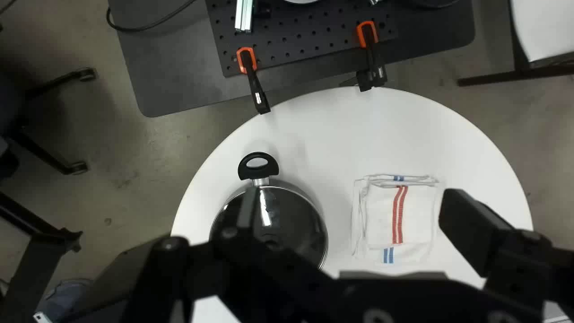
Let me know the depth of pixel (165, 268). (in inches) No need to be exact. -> About 4 in
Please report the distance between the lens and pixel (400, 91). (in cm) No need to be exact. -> About 75 cm
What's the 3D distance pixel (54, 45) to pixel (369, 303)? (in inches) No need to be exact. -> About 71 in
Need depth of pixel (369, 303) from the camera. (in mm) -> About 78 mm
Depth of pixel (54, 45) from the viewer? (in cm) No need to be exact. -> About 144 cm
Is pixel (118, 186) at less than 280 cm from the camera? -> Yes
